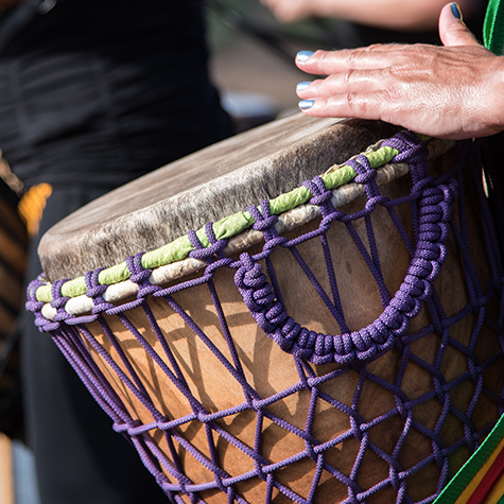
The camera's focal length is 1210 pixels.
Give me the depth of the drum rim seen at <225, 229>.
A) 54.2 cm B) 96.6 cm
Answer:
B) 96.6 cm
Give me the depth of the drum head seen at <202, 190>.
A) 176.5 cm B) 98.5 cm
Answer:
B) 98.5 cm
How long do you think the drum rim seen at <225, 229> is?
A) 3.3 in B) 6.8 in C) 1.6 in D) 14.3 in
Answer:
D) 14.3 in
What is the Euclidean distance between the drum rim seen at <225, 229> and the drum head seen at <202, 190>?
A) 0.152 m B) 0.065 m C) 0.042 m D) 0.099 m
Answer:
C) 0.042 m
